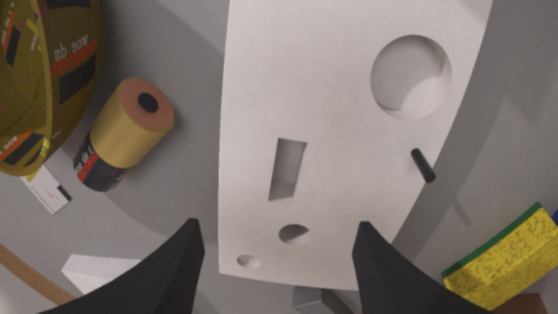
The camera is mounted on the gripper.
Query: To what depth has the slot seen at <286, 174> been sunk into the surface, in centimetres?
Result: 1.9
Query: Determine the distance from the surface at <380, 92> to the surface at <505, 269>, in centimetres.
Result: 17.1
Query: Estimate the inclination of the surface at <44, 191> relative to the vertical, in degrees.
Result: 90
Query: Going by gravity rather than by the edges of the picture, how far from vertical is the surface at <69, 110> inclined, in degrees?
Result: 3
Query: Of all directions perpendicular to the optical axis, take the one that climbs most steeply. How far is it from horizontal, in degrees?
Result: 33
